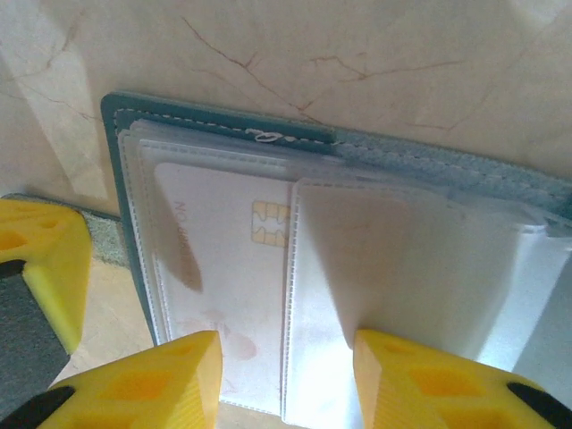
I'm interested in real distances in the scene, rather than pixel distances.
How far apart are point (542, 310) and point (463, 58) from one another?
54 mm

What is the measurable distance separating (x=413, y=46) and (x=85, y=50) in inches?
2.94

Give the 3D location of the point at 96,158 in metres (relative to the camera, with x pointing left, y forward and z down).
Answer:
(0.054, 0.102, -0.017)

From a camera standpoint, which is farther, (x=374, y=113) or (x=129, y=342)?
(x=129, y=342)

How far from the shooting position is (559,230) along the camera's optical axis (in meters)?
0.06

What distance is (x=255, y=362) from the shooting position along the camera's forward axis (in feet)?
0.34

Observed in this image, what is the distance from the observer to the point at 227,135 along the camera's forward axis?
0.259 ft

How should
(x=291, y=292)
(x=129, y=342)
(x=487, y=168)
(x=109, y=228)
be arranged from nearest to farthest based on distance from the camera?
(x=487, y=168) → (x=291, y=292) → (x=109, y=228) → (x=129, y=342)

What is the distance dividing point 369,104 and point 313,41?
16 mm

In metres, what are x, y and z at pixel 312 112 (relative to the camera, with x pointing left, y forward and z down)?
(-0.006, 0.073, -0.022)

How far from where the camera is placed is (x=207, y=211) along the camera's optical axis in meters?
0.08

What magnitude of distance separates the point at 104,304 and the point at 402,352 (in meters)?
0.12

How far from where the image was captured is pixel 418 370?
0.226 ft

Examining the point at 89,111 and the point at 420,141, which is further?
the point at 89,111

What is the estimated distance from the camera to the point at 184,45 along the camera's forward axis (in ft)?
0.24

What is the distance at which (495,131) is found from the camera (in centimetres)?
6.3

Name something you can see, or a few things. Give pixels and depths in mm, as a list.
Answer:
- gold chip (265, 219): 79 mm

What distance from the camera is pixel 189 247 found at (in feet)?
0.29
